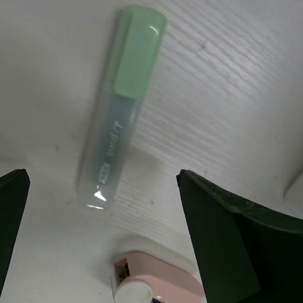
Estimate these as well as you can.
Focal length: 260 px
Depth-wise, which is further back, the white-pink stapler @ (x=157, y=286) or the green-capped highlighter @ (x=123, y=109)? Answer: The white-pink stapler.
Actual length of the green-capped highlighter @ (x=123, y=109), please. Give it in cm. Answer: 12.2 centimetres.
Could you tell me the width of the green-capped highlighter @ (x=123, y=109), in cm? Answer: 2.6 centimetres.
